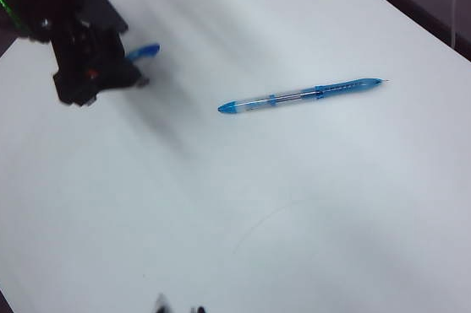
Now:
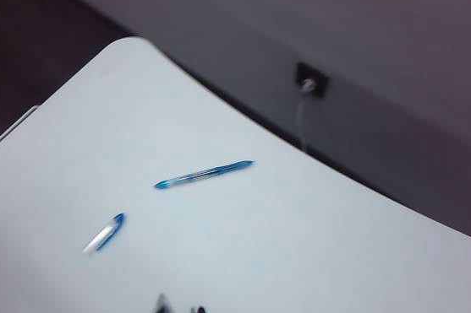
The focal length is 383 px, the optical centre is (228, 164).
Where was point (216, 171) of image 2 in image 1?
[316, 93]
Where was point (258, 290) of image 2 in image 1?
[361, 295]
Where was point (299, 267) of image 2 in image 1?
[439, 273]
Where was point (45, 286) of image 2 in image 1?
[75, 230]
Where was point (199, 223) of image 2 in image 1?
[279, 175]
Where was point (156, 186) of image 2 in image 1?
[219, 110]
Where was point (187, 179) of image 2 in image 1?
[268, 102]
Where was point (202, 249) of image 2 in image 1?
[280, 215]
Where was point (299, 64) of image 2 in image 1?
out of view
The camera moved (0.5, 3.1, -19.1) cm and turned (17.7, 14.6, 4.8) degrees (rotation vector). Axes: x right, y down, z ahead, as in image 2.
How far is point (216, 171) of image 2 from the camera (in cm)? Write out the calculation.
Match in image 1: (316, 93)
Lens distortion: small
Corrected for the turn = (316, 93) rotated by (-17.7, -14.6, -4.8) degrees = (215, 210)
Parallax in y = 210 - 171 = 39 px
Pixels from centre = 210 - 164 = 46 px
Depth = (focal length * move down - pixels from centre * move ahead) / parallax = (383 * 3.1 - 46 * (-19.1)) / 39 = (1187.3 - (-878.6)) / 39 = 2065.9 / 39 = 53.0 cm
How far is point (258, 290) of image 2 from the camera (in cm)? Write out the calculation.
Match in image 1: (361, 295)
Lens distortion: small
Corrected for the turn = (361, 295) rotated by (-17.7, -14.6, -4.8) degrees = (287, 425)
Parallax in y = 425 - 290 = 135 px
Pixels from centre = 425 - 164 = 261 px
Depth = (focal length * move down - pixels from centre * move ahead) / parallax = (383 * 3.1 - 261 * (-19.1)) / 135 = (1187.3 - (-4985.1)) / 135 = 6172.4 / 135 = 45.7 cm
